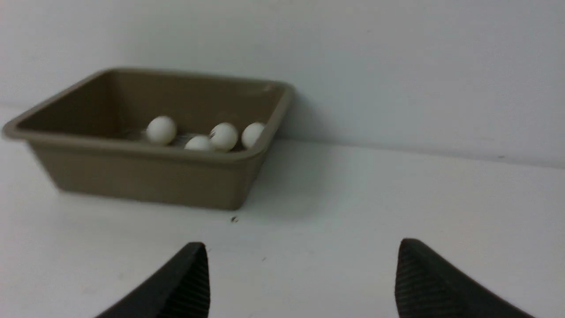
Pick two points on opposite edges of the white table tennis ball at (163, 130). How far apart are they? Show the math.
Actual size ≈ 4.2 cm
Endpoints: (146, 130), (176, 130)
Size in pixels = 176 − 146 = 30 px
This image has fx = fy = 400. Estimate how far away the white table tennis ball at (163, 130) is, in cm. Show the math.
Depth = focal length × actual size / size in pixels = 400 × 4.2 / 30 = 56.0 cm
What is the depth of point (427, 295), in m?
0.095
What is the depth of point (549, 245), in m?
0.442
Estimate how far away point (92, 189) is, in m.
0.493
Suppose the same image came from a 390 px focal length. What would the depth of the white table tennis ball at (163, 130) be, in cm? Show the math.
Depth = focal length × actual size / size in pixels = 390 × 4.2 / 30 = 54.6 cm
